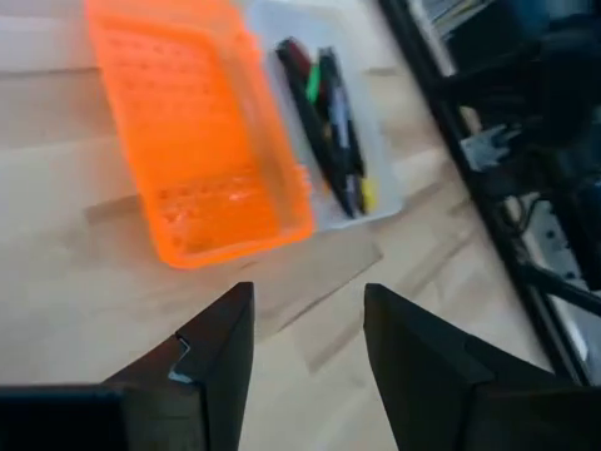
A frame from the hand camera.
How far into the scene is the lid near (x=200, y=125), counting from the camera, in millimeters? 344 millimeters
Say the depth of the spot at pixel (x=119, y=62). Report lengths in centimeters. 30.9 centimeters
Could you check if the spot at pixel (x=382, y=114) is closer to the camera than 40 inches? yes
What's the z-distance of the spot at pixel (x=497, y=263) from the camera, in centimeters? 64.4 centimeters
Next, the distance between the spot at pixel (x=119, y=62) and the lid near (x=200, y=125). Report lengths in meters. 0.079 meters
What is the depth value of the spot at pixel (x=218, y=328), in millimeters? 76 millimeters
